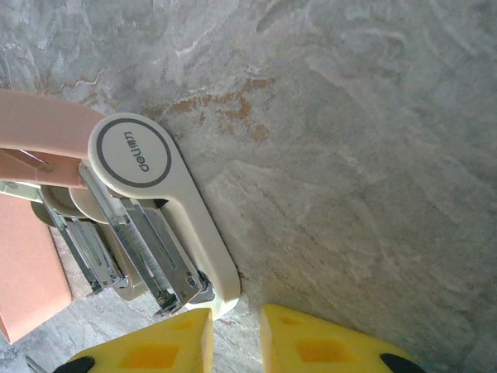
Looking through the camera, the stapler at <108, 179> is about 8.2 cm away.
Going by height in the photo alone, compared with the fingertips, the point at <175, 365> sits lower.
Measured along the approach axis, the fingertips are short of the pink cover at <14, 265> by 10.2 cm.
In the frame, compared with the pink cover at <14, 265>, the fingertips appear lower.
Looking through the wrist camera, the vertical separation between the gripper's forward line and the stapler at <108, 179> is 4.1 cm up.
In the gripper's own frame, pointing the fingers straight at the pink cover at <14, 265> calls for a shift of 14.4 cm left and 5.7 cm down.
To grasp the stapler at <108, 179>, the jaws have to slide left.
